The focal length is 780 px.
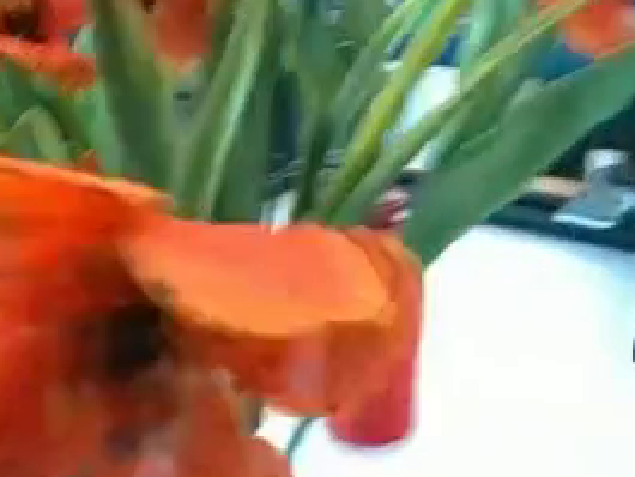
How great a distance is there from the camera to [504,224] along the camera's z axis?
2.364 feet

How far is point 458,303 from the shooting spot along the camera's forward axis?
0.577 m

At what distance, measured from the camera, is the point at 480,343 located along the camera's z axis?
0.525 meters

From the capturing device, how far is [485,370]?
1.619ft

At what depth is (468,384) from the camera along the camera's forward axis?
48.0cm

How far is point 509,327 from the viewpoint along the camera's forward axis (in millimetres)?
545

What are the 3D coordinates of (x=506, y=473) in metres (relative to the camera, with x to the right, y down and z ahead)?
(0.097, 0.120, 0.405)

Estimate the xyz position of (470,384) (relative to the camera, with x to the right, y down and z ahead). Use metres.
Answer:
(0.094, 0.089, 0.480)

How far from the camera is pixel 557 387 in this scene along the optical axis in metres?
0.475

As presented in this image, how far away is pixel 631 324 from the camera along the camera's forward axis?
21.29 inches

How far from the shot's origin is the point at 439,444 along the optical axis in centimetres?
42.6
